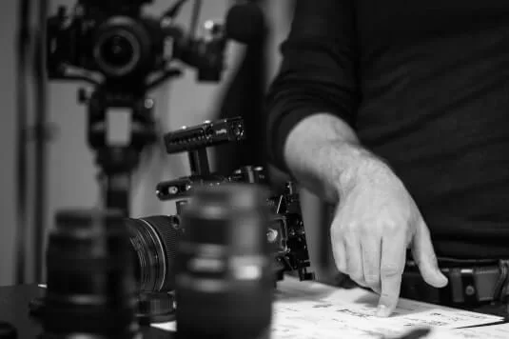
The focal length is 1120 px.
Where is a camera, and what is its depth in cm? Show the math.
Position in the image: (180, 189)
Opposite edges: (127, 222), (298, 199)
Size in the image = √((298 − 127)² + (222 − 199)²) = 173 px
Actual size ≈ 19.8 cm
Distance = focal length × actual size / size in the image = 1120 × 19.8 / 173 = 128.2 cm
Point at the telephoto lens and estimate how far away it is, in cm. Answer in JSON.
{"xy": [225, 281], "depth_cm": 94.5}
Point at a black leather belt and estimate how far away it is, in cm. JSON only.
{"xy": [504, 279], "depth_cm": 145.1}
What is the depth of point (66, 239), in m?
0.98
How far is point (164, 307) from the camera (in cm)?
120.4
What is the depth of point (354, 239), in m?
1.27
